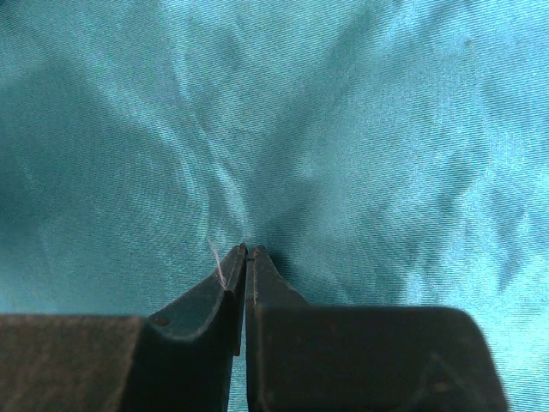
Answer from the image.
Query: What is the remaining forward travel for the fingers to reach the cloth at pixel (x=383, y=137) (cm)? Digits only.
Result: 2
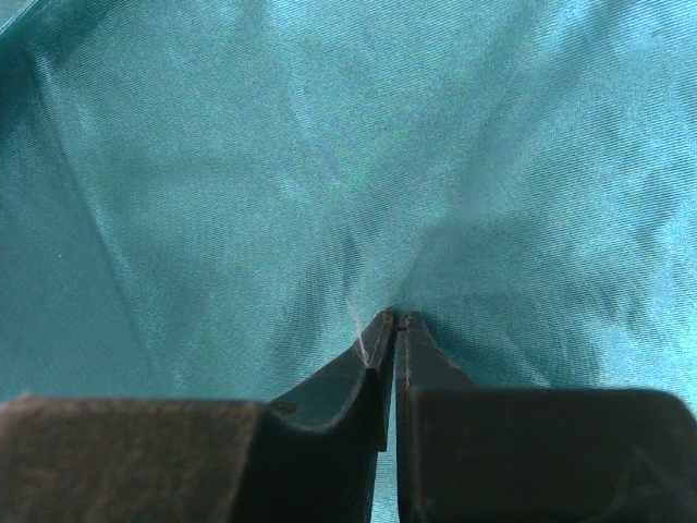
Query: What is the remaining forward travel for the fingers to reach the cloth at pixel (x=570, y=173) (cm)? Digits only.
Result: 2
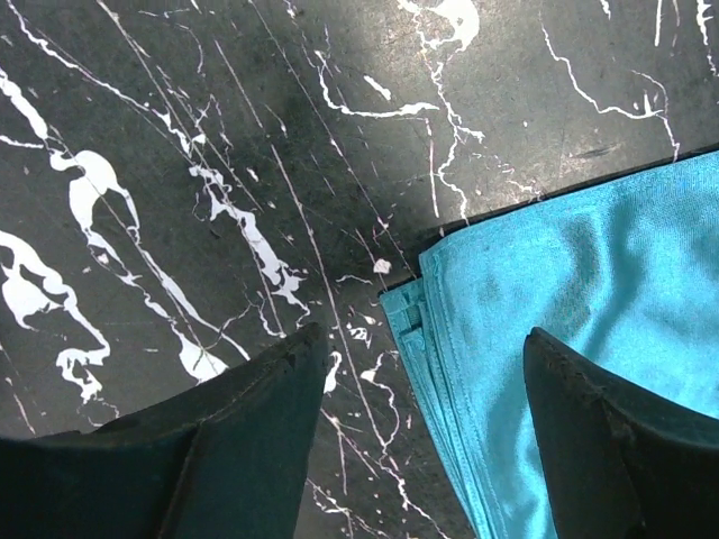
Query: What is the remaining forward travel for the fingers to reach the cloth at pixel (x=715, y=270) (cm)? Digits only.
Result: 6
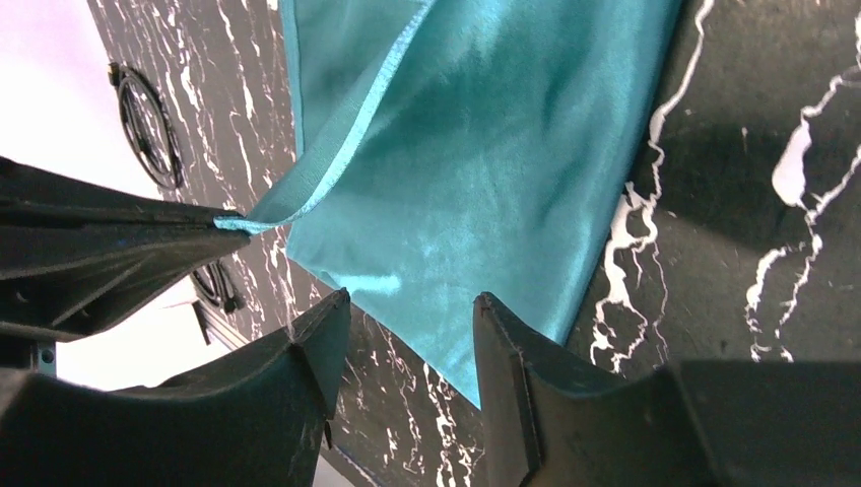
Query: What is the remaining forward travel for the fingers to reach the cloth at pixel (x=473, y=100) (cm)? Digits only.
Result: 11
